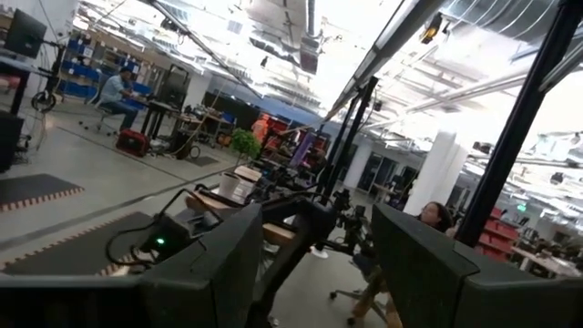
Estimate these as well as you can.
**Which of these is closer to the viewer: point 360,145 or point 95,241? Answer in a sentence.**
Point 95,241 is closer.

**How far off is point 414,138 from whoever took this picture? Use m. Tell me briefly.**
About 5.41 m from the camera.

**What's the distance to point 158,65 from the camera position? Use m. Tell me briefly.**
About 5.73 m.

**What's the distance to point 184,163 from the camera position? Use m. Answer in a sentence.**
I'd say 5.54 m.

